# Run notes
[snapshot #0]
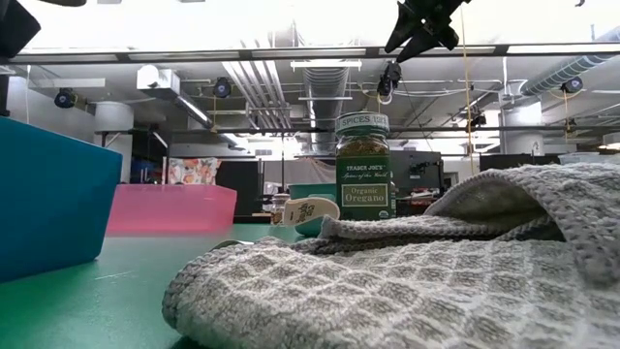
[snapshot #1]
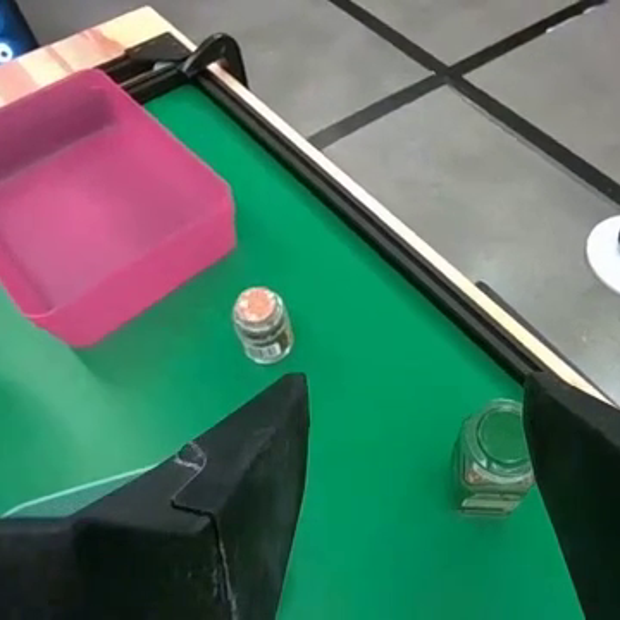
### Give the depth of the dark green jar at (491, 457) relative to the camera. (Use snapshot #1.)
about 30.8 centimetres

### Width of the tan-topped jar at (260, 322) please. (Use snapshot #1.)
about 4.0 centimetres

